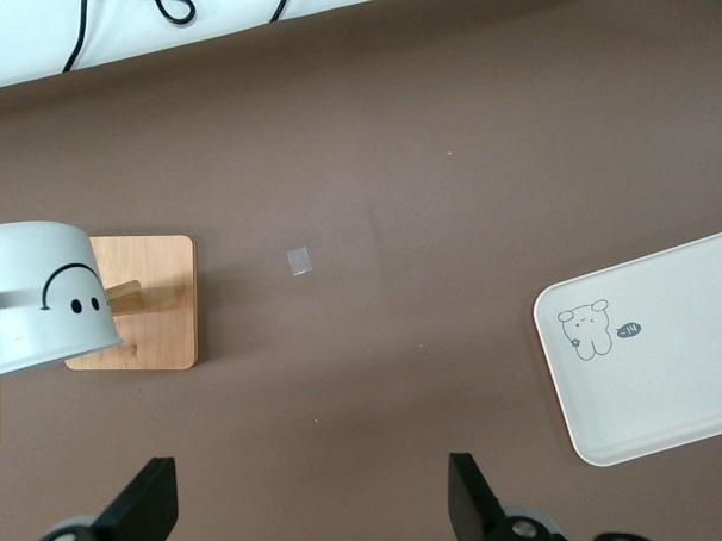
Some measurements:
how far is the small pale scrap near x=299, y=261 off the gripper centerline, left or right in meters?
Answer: Left: 0.043 m
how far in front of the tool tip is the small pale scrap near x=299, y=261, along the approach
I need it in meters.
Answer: About 0.391 m
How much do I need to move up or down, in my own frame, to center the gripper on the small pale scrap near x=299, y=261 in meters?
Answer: Up: 0.063 m
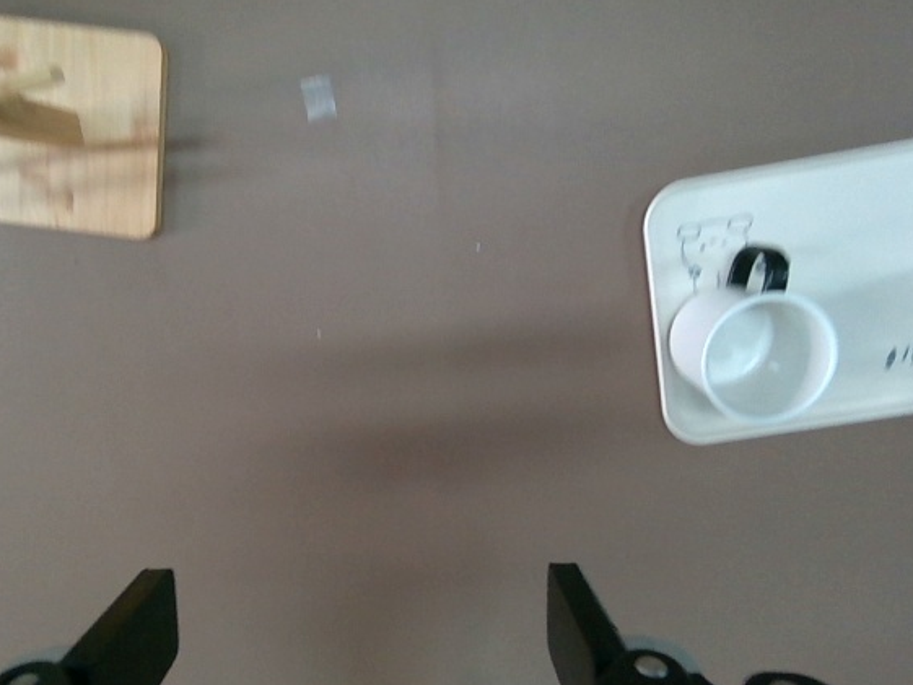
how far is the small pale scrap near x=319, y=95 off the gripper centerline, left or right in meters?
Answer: Left: 0.059 m
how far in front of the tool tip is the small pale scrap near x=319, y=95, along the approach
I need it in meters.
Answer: About 0.359 m
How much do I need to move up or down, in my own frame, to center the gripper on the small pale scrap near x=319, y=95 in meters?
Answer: Up: 0.229 m
